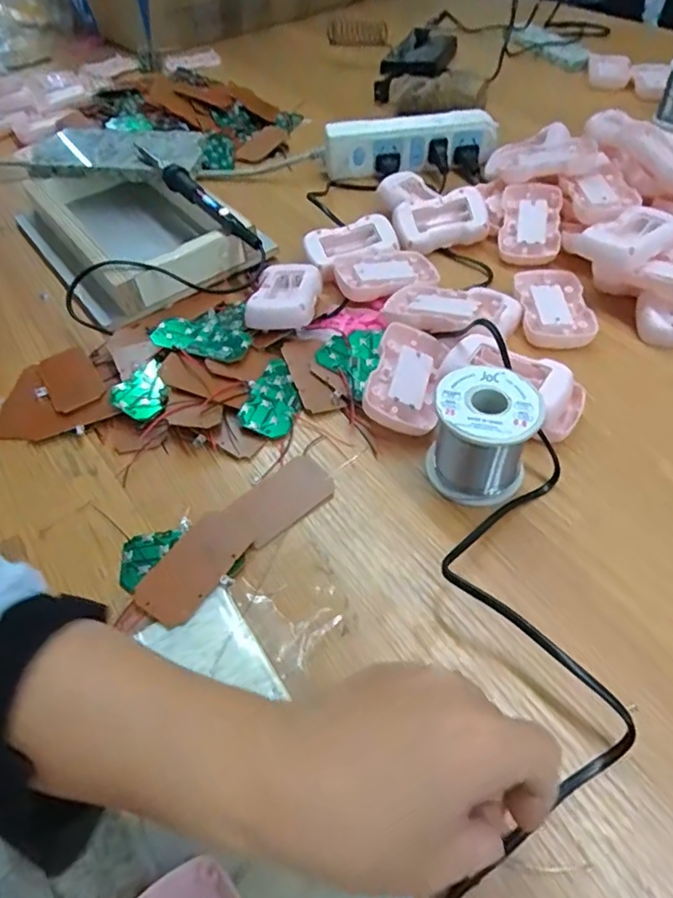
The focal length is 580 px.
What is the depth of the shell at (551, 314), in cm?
47.6
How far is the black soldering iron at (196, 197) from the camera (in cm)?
53.7
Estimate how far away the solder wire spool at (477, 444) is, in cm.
36.0
